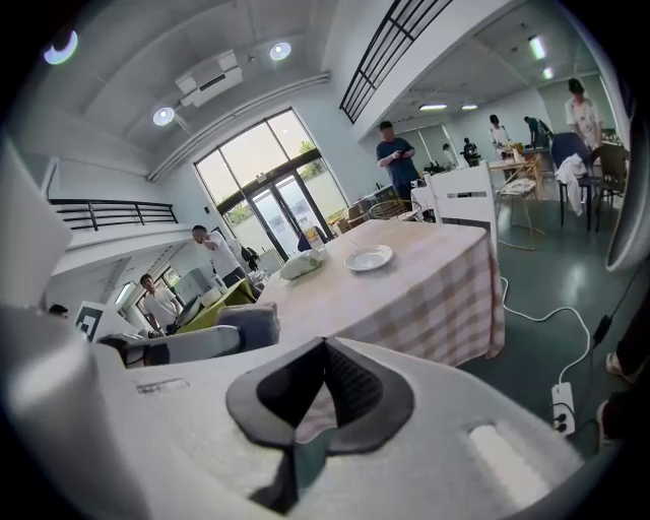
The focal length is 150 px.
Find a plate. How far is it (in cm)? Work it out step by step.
Location: (369, 258)
Edges: (347, 266), (392, 251)
Apparent span = √((392 - 347)² + (266 - 251)²) = 47 px
Real span ≈ 13.3 cm
Depth = focal length × real span / apparent span = 150 × 13.3 / 47 = 42.4 cm
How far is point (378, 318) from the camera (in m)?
0.242
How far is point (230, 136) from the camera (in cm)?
334.7
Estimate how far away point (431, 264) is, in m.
0.267
